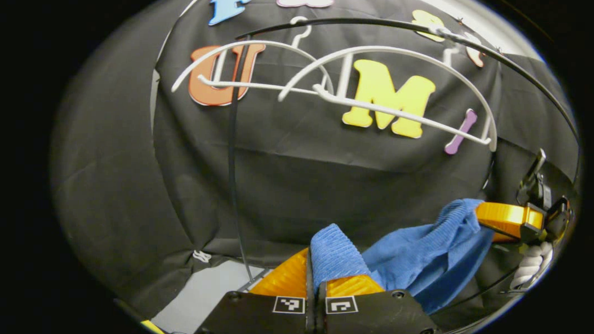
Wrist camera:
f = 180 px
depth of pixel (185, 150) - 65.3 centimeters
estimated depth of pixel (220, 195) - 76.3 centimeters
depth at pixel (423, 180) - 66.2 centimeters
